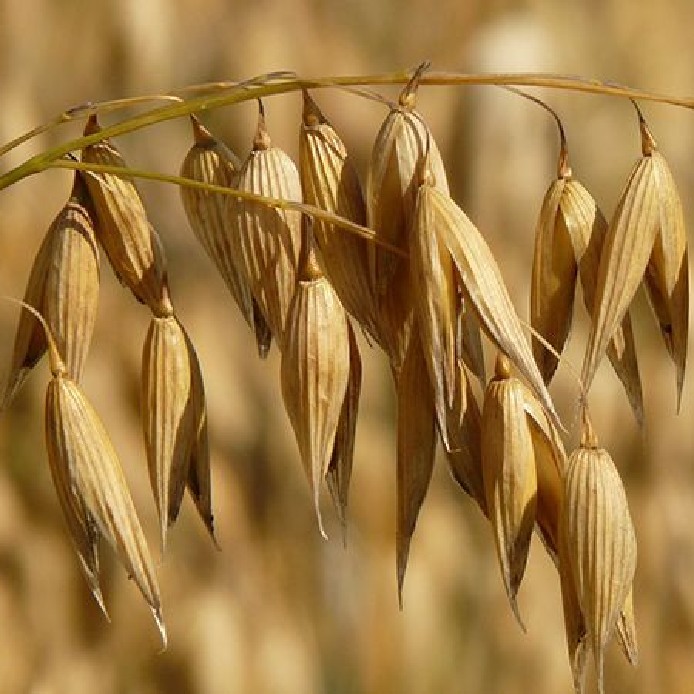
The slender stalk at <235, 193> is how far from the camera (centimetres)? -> 17.6
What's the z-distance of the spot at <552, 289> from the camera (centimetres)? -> 19.6
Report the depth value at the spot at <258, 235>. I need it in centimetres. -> 19.1
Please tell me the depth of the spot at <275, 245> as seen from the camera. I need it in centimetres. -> 19.1
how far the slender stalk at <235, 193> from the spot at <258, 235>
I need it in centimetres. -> 1.5
